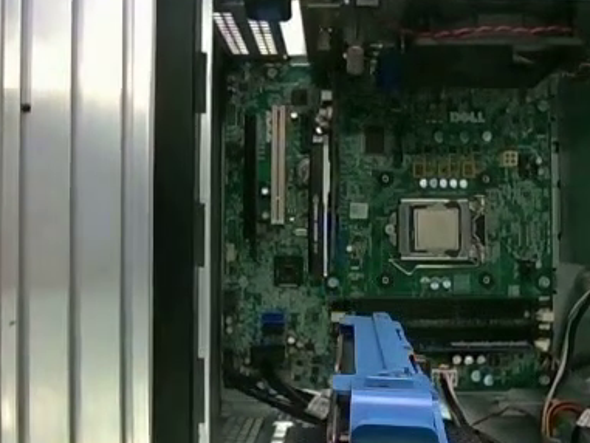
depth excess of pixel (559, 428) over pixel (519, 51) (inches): 2.9
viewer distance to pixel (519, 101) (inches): 17.7
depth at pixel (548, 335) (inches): 16.8
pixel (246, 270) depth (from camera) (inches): 18.1
